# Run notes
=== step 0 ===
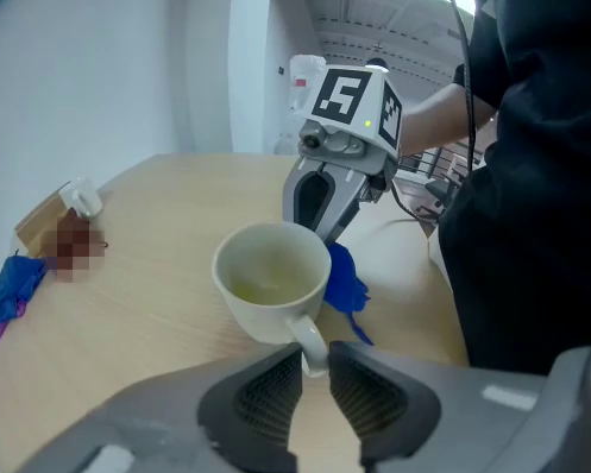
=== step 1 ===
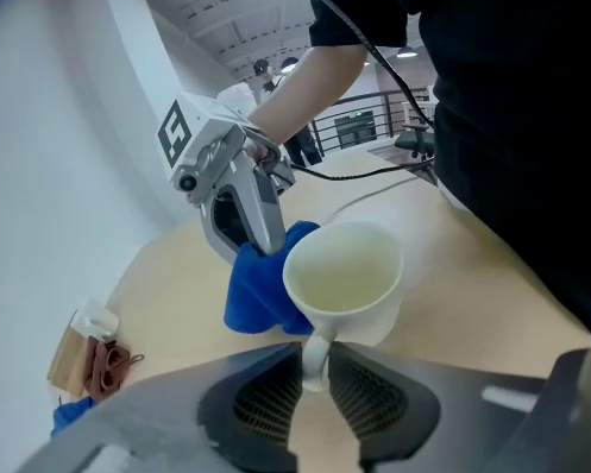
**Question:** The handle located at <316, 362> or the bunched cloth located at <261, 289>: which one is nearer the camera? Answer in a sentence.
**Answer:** That's the handle.

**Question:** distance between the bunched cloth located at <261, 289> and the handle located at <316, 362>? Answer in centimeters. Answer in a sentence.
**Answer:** I'd say 6.2 cm.

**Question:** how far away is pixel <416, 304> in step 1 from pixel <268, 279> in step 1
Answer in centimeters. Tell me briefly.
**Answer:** Approximately 14.8 cm.

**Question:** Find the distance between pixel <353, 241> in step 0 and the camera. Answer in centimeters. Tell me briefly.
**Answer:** About 27.6 cm from the camera.

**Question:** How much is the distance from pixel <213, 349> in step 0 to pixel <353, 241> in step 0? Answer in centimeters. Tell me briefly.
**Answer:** Roughly 23.9 cm in a straight line.

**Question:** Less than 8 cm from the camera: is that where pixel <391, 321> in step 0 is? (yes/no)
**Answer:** no

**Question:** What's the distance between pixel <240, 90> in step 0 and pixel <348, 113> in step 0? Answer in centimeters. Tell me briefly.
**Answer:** ~105.8 cm

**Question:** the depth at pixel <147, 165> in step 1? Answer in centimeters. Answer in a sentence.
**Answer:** That's 78.9 cm.

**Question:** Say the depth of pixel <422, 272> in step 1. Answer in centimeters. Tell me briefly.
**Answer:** Around 17.5 cm.

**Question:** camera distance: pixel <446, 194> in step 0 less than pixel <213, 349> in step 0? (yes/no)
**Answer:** no

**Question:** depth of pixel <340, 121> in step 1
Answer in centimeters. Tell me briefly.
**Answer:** 248.7 cm or so.

